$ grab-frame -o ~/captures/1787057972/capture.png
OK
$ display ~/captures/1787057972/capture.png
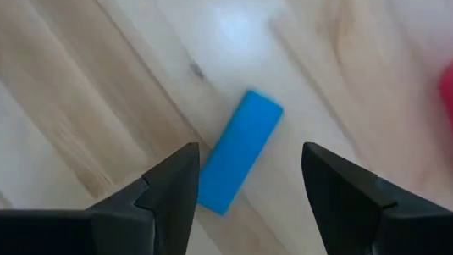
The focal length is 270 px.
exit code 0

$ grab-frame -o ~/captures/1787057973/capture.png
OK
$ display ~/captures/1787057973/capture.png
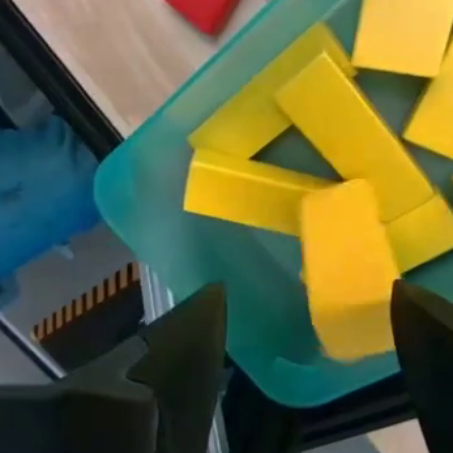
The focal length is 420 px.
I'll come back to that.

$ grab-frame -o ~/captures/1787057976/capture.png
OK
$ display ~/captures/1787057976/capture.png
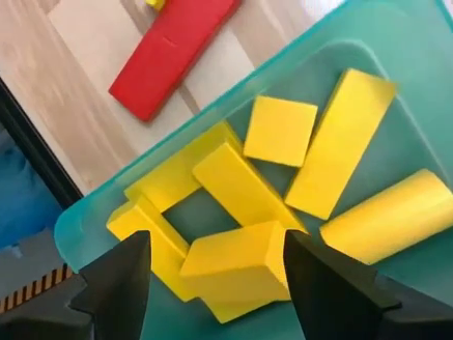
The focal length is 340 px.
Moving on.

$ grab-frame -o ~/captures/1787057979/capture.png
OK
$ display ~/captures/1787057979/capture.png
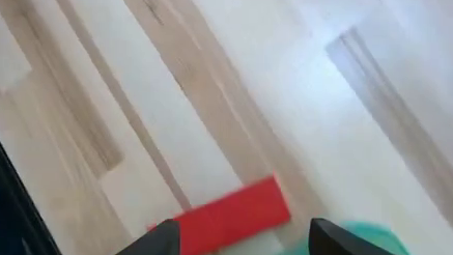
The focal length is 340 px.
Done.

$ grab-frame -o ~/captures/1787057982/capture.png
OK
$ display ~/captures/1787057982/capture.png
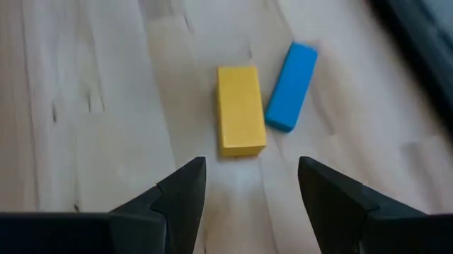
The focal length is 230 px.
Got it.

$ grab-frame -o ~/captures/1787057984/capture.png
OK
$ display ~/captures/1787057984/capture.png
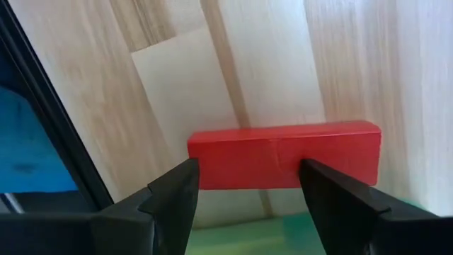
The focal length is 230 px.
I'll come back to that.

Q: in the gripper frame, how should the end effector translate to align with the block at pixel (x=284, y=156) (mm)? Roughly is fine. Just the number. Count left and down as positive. -14, -6
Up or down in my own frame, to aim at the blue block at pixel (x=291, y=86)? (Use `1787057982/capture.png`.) up
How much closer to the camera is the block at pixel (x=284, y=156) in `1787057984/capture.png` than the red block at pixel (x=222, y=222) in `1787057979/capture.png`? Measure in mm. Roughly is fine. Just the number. 105
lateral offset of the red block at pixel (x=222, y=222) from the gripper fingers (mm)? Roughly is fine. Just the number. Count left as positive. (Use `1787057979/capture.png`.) 6
